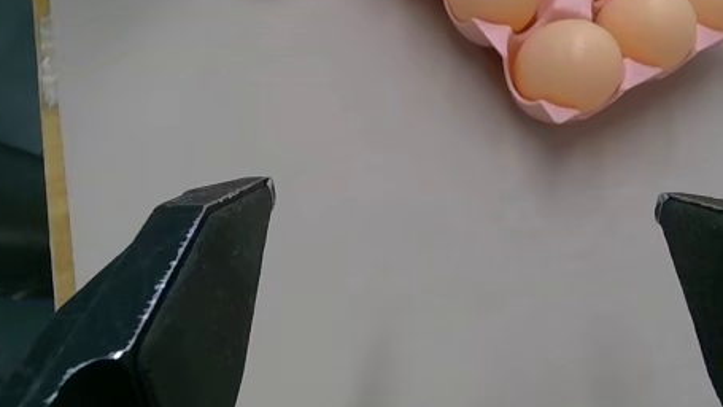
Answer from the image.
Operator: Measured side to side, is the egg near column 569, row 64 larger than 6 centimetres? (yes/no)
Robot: No.
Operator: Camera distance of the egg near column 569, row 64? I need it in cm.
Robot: About 23.8 centimetres.
